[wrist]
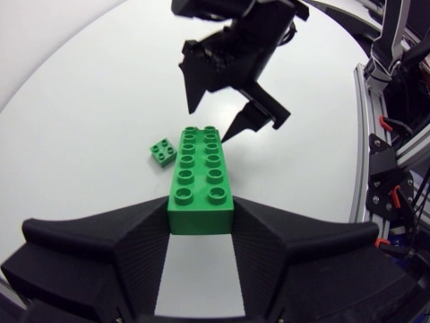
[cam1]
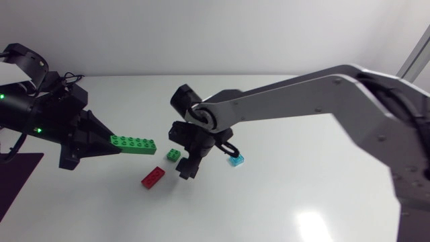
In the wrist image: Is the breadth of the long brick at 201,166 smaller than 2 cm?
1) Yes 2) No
2
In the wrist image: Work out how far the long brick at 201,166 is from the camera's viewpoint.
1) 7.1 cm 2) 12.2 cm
2
